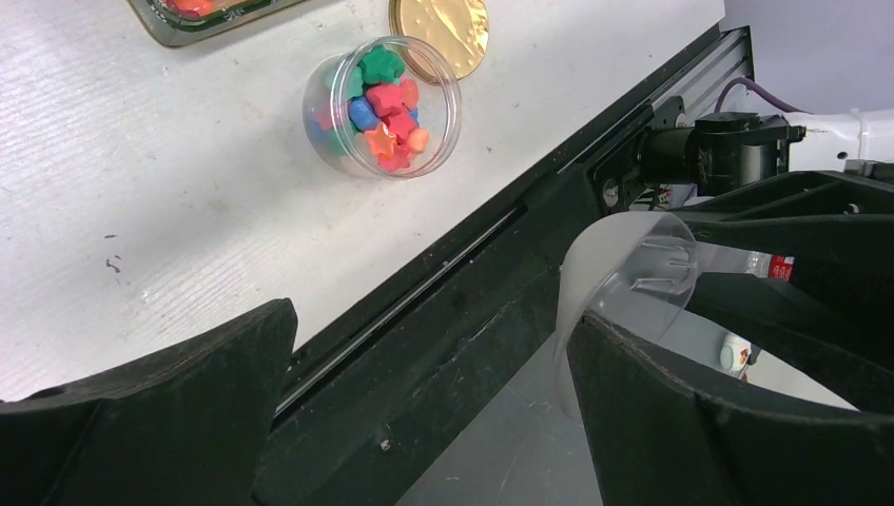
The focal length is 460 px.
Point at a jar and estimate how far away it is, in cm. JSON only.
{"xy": [339, 144], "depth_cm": 26.0}
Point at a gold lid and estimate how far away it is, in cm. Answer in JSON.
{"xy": [435, 28], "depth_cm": 32.8}
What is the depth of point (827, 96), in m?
0.619
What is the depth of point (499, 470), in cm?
45.5
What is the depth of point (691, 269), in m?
0.204
